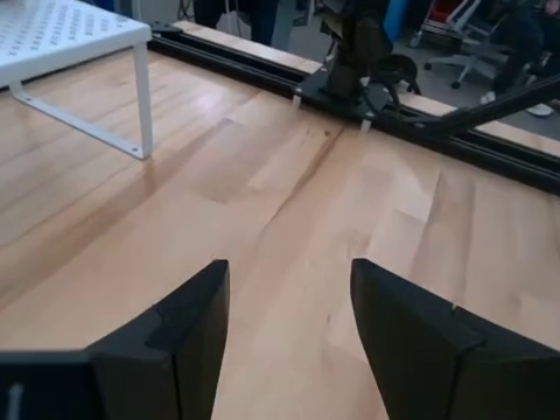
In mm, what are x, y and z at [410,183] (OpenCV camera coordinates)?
(159, -32, 475)

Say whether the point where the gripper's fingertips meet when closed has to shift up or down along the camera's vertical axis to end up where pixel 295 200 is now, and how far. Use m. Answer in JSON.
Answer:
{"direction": "up", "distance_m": 0.031}

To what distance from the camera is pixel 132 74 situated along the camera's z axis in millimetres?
575

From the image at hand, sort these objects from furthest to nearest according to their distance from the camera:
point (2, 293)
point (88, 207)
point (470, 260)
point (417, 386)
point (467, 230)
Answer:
point (467, 230) → point (470, 260) → point (88, 207) → point (2, 293) → point (417, 386)

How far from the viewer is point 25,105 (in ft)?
1.502

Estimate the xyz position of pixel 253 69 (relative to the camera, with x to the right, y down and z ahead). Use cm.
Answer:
(-4.4, -23.3, 62.6)

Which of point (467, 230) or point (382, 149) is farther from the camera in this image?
point (382, 149)

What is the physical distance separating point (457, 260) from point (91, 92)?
0.505m

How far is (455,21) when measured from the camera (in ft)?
11.900

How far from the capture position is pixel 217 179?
0.410 meters

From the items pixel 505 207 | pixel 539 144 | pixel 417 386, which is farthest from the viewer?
pixel 539 144

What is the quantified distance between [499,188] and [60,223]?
0.518 m

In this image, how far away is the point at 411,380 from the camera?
0.074m

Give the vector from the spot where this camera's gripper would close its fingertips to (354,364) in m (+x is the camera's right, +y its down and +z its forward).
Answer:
(0.049, 0.091, 0.163)

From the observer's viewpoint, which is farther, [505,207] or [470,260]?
[505,207]

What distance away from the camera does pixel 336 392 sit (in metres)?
0.254

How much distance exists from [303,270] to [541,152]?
0.450m

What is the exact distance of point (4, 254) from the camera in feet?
0.939

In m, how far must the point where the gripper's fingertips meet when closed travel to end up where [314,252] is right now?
0.244

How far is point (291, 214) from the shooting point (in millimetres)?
389

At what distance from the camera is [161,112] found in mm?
503

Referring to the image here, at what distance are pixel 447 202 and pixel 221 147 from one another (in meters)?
0.278

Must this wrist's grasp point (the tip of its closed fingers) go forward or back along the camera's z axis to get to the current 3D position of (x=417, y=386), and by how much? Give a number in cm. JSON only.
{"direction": "back", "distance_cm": 3.8}

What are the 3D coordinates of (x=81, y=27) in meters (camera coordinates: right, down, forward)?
(-0.163, -0.150, 0.300)

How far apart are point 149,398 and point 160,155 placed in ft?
1.331

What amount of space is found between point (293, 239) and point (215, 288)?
27.7 cm

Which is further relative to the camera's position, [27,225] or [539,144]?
[539,144]
